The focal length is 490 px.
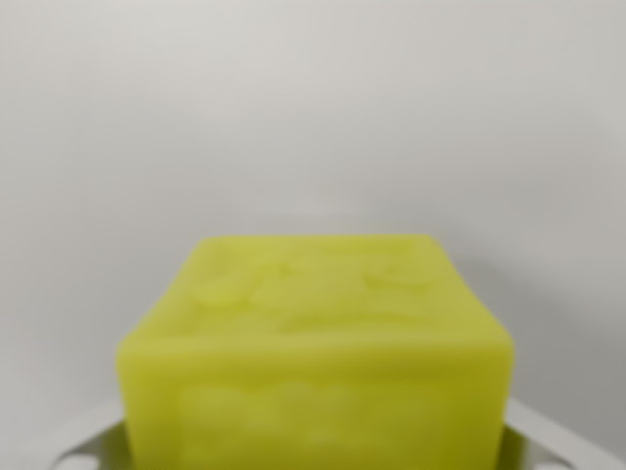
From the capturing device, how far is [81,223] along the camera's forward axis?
15.9 cm

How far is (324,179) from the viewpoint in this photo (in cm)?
15.5

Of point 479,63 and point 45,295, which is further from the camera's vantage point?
point 45,295

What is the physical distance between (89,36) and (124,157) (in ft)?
0.11

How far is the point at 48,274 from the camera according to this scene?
0.537 feet

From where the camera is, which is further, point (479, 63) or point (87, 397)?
point (87, 397)

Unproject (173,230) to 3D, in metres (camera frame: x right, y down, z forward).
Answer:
(-0.047, -0.002, 0.160)

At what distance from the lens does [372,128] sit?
0.15m

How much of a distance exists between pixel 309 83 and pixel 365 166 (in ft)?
0.10

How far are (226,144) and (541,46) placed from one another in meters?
0.10

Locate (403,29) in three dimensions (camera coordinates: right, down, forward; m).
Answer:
(0.024, -0.059, 0.143)

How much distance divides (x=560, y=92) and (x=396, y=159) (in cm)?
5.1

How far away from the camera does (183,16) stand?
14.2cm

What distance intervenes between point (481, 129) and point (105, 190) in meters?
0.12

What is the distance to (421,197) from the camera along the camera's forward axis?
157 millimetres

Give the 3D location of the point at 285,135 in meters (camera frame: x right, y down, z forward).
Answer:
(-0.011, -0.031, 0.151)

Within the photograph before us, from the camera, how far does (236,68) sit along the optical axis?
146mm

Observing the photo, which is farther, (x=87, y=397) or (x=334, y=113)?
(x=87, y=397)

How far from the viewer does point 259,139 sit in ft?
0.50

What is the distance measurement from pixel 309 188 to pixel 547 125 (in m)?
0.07

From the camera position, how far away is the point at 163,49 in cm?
14.4
